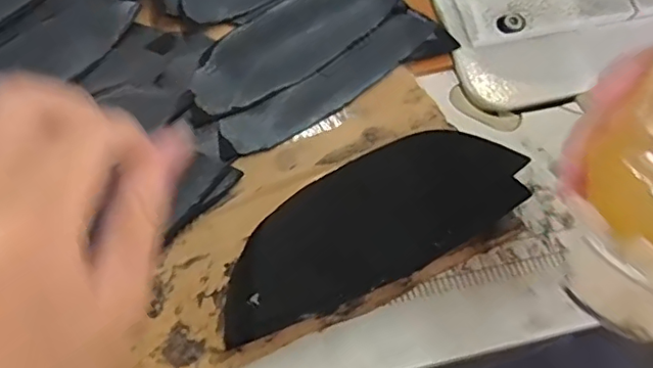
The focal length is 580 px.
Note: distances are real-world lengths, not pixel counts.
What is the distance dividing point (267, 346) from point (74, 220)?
13.5 cm

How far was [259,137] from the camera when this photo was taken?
1.000 ft

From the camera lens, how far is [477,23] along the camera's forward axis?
343 mm

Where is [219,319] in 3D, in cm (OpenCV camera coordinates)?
(-5.1, 6.2, 27.2)

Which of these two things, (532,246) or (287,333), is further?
(532,246)

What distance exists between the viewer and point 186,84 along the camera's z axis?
12.12 inches

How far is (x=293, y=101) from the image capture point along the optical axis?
0.317 m

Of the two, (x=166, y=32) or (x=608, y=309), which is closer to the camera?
(x=608, y=309)

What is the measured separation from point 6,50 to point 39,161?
181 mm

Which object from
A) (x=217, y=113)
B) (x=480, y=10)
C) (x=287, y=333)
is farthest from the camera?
(x=480, y=10)

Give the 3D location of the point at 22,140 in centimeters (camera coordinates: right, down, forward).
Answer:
(-8.9, -1.3, 16.1)

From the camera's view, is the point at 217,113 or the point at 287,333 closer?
the point at 287,333

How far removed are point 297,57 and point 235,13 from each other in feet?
0.153

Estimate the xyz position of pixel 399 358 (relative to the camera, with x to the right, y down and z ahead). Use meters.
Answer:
(0.032, 0.079, 0.284)

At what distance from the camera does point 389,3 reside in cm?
34.1

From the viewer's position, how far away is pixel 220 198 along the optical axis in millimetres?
293

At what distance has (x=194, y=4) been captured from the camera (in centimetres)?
32.2

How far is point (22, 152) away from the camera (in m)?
0.159

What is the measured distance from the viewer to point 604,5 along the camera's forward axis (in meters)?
0.353

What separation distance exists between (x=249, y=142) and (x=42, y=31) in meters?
0.137

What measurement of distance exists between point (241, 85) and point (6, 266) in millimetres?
190

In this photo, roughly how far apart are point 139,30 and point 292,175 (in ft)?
0.403

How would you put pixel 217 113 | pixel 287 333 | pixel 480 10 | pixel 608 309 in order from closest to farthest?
pixel 608 309
pixel 287 333
pixel 217 113
pixel 480 10
